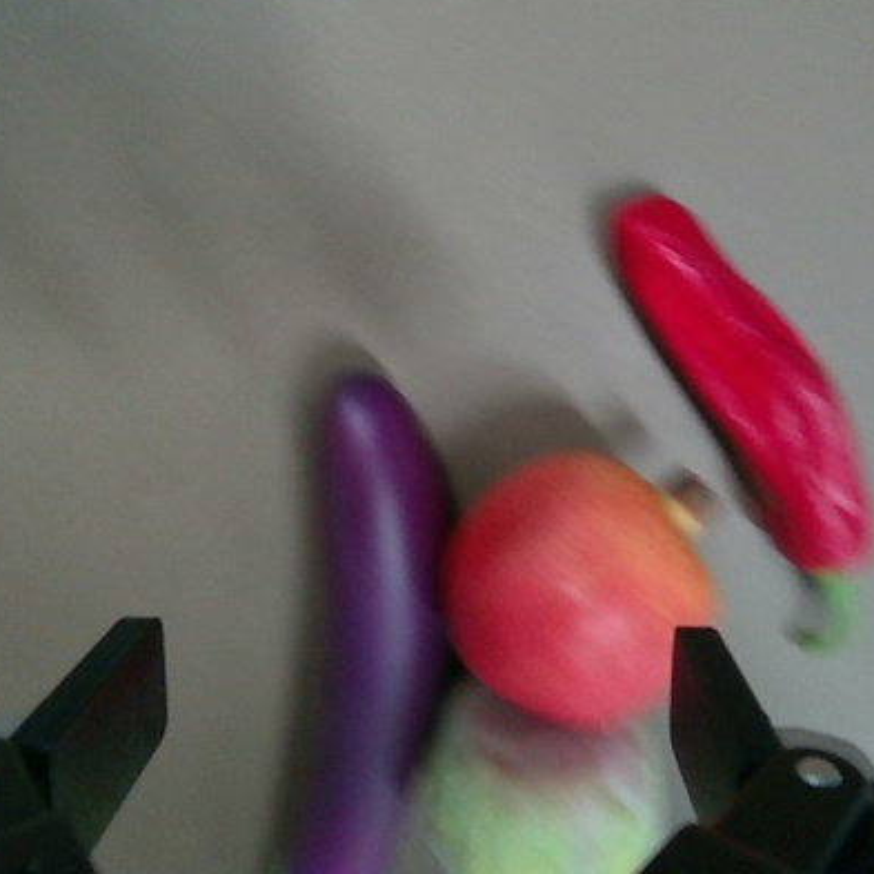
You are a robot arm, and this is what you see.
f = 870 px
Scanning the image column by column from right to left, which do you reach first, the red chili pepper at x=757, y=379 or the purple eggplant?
the red chili pepper
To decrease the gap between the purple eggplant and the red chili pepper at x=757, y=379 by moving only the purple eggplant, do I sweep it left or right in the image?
right
